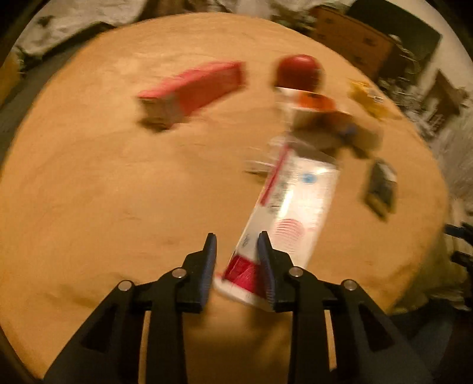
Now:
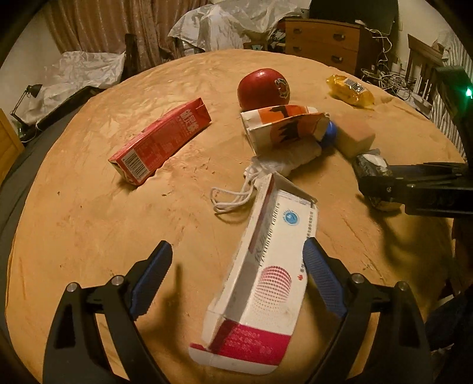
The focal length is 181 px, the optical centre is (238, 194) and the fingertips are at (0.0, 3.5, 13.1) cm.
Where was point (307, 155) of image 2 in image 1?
[327, 142]
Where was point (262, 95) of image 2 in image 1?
[299, 78]
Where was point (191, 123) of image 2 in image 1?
[225, 81]
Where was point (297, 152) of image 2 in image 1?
[320, 138]
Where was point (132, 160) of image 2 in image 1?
[171, 103]
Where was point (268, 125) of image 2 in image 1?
[308, 110]
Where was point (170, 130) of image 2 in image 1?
[209, 83]
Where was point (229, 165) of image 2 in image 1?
[260, 131]
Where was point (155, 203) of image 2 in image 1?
[187, 150]
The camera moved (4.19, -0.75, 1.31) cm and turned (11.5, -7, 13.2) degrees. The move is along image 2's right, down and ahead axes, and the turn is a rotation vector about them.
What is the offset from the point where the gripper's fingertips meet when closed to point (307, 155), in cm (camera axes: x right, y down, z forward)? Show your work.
In image 1: (327, 142)
Lens distortion: too large to triangulate
Depth by eye ≈ 15.5 cm
Right of the camera ≈ 6.3 cm
Down from the camera ≈ -3.6 cm
From the fingertips = (right, down, depth) - fingertips = (6.3, -3.6, 15.5) - (0.0, 3.5, 13.1) = (6.3, -7.1, 2.4) cm
Is that point where the fingertips would close? no
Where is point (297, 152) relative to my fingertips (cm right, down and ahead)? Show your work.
In image 1: (320, 138)
Lens distortion: too large to triangulate
Depth by eye ≈ 15.4 cm
Right of the camera ≈ 5.3 cm
Down from the camera ≈ -3.8 cm
From the fingertips = (right, down, depth) - fingertips = (5.3, -3.8, 15.4) - (0.0, 3.5, 13.1) = (5.3, -7.3, 2.3) cm
Is that point where the fingertips would close? no
